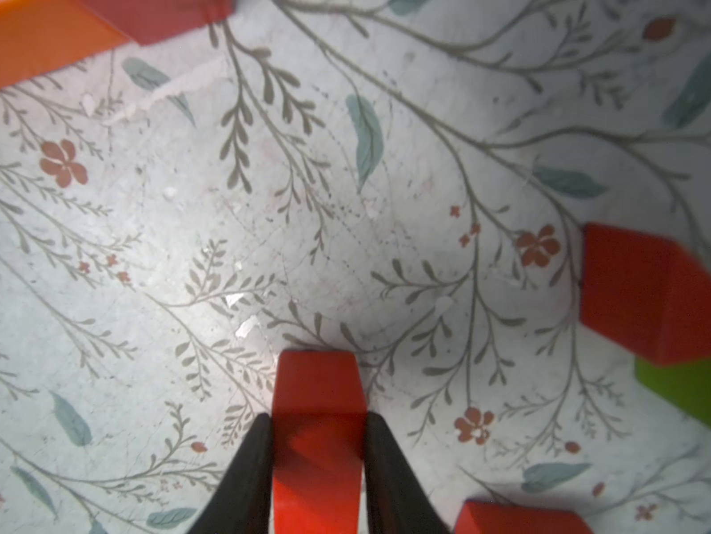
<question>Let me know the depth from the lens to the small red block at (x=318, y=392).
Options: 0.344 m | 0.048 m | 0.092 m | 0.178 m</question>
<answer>0.092 m</answer>
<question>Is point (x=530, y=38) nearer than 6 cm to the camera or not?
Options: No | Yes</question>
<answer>No</answer>
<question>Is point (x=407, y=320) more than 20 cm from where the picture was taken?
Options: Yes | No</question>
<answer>No</answer>
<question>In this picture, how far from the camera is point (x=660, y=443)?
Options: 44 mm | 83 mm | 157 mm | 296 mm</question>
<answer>157 mm</answer>
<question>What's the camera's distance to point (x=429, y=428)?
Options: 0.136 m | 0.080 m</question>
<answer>0.136 m</answer>
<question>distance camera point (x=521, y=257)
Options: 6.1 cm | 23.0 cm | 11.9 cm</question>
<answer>11.9 cm</answer>
